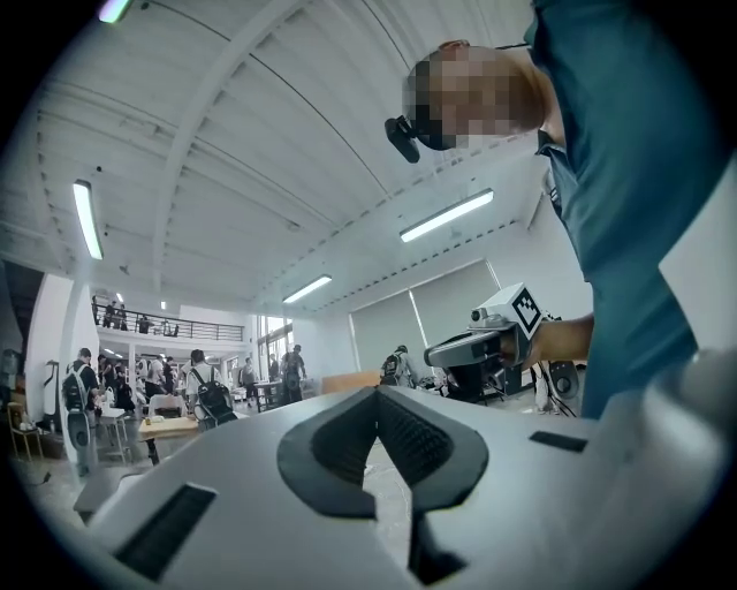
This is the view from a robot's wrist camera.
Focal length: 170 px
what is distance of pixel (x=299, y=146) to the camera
Looks like 107.7 cm.
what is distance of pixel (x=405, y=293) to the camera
Looks like 376.6 cm.
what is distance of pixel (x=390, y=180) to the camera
Looks like 158.3 cm.
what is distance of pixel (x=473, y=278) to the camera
Looks like 310.5 cm.
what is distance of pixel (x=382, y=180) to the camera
Looks like 156.6 cm.
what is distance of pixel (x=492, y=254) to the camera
Looks like 287.1 cm.
